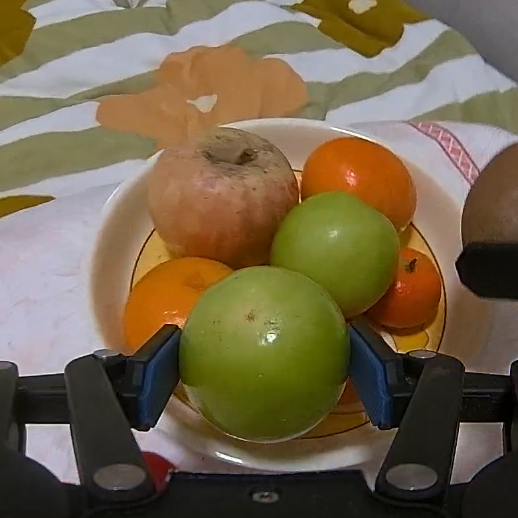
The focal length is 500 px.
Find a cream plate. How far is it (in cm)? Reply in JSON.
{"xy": [128, 251], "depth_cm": 24.8}
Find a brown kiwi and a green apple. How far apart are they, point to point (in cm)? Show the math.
Brown kiwi: pixel (512, 206), depth ≈ 14.2 cm
Green apple: pixel (265, 341), depth ≈ 13.1 cm
Offset across the image ≈ 8.6 cm
Depth offset = 14.2 - 13.1 = 1.1 cm
Total distance = √(offset across the image² + depth offset²) = √(8.6² + 1.1²) = 8.7 cm
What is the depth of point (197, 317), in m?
0.14
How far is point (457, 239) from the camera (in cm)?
24.8
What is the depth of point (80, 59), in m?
0.67
